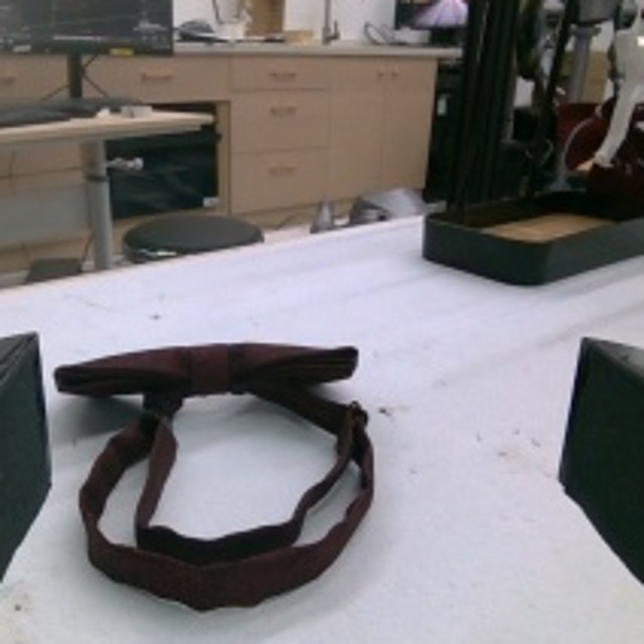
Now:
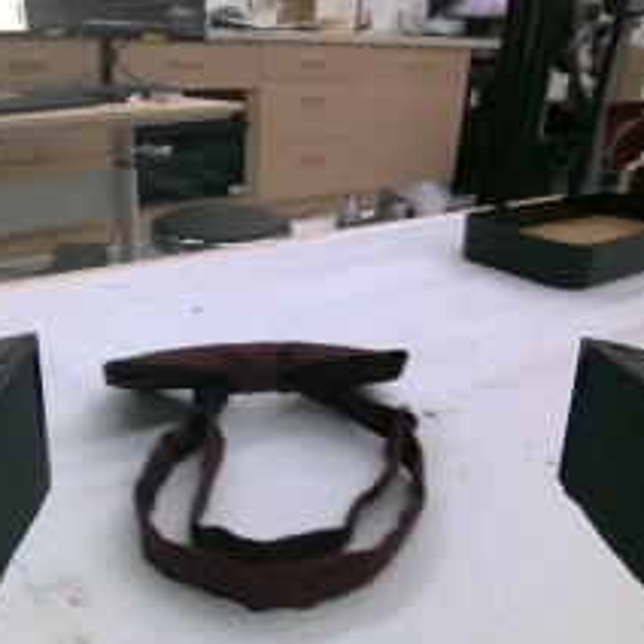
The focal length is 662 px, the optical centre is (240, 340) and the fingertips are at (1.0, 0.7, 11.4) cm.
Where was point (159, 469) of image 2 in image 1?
[107, 474]
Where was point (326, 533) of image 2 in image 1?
[272, 529]
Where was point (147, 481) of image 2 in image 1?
[93, 486]
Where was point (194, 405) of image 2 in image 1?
[144, 409]
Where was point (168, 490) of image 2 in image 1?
[117, 494]
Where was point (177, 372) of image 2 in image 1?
[128, 375]
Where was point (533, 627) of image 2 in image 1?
[477, 614]
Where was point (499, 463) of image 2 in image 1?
[450, 456]
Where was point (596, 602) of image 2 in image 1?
[542, 588]
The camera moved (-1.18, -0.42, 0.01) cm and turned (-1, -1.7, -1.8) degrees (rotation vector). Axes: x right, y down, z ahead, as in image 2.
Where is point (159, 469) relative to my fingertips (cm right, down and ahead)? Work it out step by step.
Match in image 1: (107, 474)
Lens distortion: small
Without the rotation = (107, 474) rotated by (1, 1.7, 1.8) degrees = (124, 457)
Shift in x = 124 - 159 = -35 px
Pixels from centre = 124 - 240 = -116 px
Depth = (focal length · move right - pixels from centre · move ahead) / shift = (662 · (-1.18) - (-116) · 0.01) / (-35) = (-781.16 - (-1.16)) / (-35) = -780 / (-35) = 22.3 cm
Right of the camera = (x - centre x) · depth / focal length = (159 - 240) · 22.3 / 662 = -2.7 cm
Down from the camera = (y - centre y) · depth / focal length = (469 - 340) · 22.3 / 662 = 4.3 cm
From the fingertips = (right, down, depth) - fingertips = (-2.7, 4.3, 22.3) - (1.0, 0.7, 11.4) = (-3.7, 3.6, 10.9) cm
Between the fingers? no
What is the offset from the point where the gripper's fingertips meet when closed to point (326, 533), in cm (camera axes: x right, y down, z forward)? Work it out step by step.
Match in image 1: (272, 529)
Lens distortion: small
Without the rotation = (272, 529) rotated by (1, 1.7, 1.8) degrees = (286, 518)
Shift in x = 286 - 326 = -40 px
Pixels from centre = 286 - 240 = 46 px
Depth = (focal length · move right - pixels from centre · move ahead) / shift = (662 · (-1.18) - 46 · 0.01) / (-40) = (-781.16 - 0.46) / (-40) = -781.62 / (-40) = 19.5 cm
Right of the camera = (x - centre x) · depth / focal length = (326 - 240) · 19.5 / 662 = 2.5 cm
Down from the camera = (y - centre y) · depth / focal length = (533 - 340) · 19.5 / 662 = 5.7 cm
From the fingertips = (right, down, depth) - fingertips = (2.5, 5.7, 19.5) - (1.0, 0.7, 11.4) = (1.5, 5.0, 8.1) cm
Between the fingers? no
